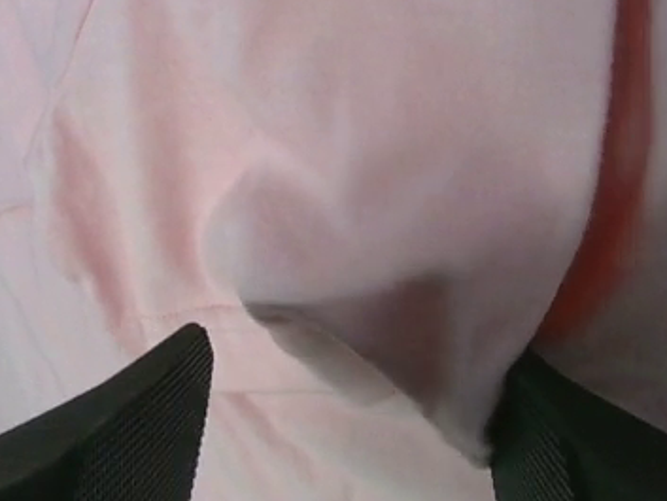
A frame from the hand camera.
Distance from camera to the surface at column 460, row 169: does it exceed 0.29 metres? Reply YES or NO.
Answer: NO
How far away does the surface at column 231, row 312 sit from the point where this was shot in m? Round it.
Answer: about 0.20 metres
camera to the surface at column 21, row 256 distance pls
Give it in m. Round it.
Answer: about 0.28 metres
Depth estimate for the surface at column 486, row 72, please. Give it in m. Round it.
Answer: about 0.13 metres
